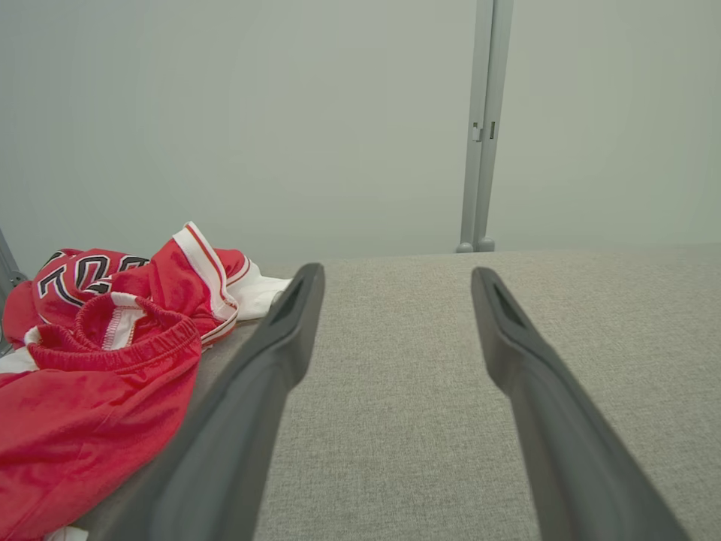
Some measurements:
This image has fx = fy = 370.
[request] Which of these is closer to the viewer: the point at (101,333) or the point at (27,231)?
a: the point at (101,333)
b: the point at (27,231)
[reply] a
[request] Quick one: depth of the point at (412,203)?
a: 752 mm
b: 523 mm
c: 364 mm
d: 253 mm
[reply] a
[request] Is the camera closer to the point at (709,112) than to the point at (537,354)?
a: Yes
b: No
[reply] b
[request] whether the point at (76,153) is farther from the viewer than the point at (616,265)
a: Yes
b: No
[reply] a
